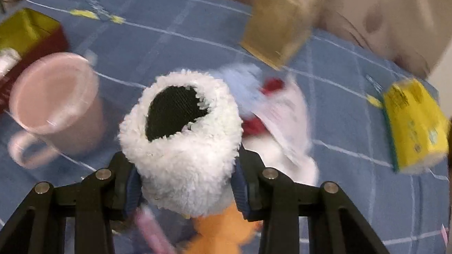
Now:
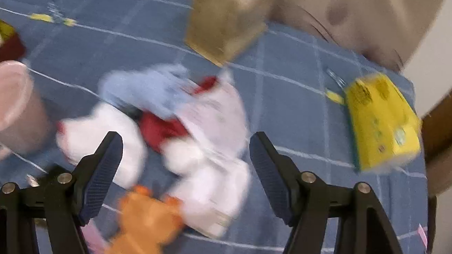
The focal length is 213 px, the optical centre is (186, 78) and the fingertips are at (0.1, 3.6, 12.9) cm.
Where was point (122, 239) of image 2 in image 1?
[201, 243]
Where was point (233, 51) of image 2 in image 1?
[288, 55]
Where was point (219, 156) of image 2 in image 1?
[292, 153]
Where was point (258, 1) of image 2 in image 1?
[311, 8]
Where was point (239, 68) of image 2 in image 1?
[292, 71]
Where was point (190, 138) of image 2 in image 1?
[268, 136]
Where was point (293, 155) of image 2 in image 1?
[343, 153]
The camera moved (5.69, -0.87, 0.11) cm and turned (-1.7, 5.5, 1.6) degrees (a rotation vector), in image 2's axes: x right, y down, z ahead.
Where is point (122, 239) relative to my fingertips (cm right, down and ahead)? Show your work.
Match in image 1: (201, 243)
Lens distortion: too large to triangulate
Estimated depth ≈ 13.5 cm
Right of the camera ≈ -5.4 cm
Down from the camera ≈ 13.5 cm
From the fingertips = (right, down, depth) − fingertips = (-5.4, 13.5, 13.5) − (0.1, 3.6, 12.9) = (-5.5, 9.9, 0.6) cm
Is that point where the fingertips would close? no
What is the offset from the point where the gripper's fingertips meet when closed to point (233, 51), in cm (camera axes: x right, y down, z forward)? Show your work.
Match in image 1: (288, 55)
Lens distortion: too large to triangulate
Estimated depth ≈ 32.4 cm
Right of the camera ≈ 7.4 cm
Down from the camera ≈ -4.2 cm
From the fingertips = (right, down, depth) − fingertips = (7.4, -4.2, 32.4) − (0.1, 3.6, 12.9) = (7.3, -7.8, 19.5) cm
Is that point where the fingertips would close? no
